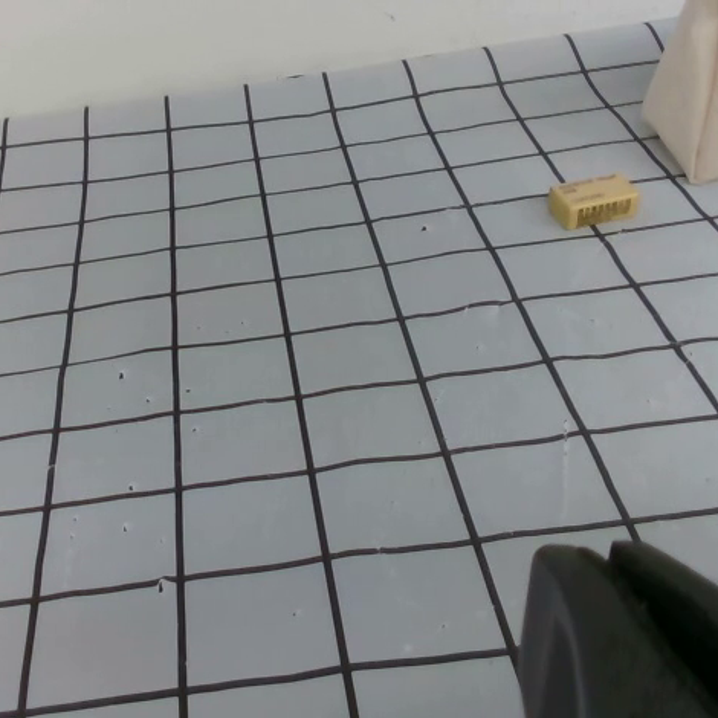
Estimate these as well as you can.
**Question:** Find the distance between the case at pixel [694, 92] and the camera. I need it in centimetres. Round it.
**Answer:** The depth is 43 centimetres.

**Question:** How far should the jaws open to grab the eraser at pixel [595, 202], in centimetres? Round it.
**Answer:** Approximately 2 centimetres.

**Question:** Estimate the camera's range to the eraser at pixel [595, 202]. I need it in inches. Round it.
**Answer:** Estimated at 17 inches.

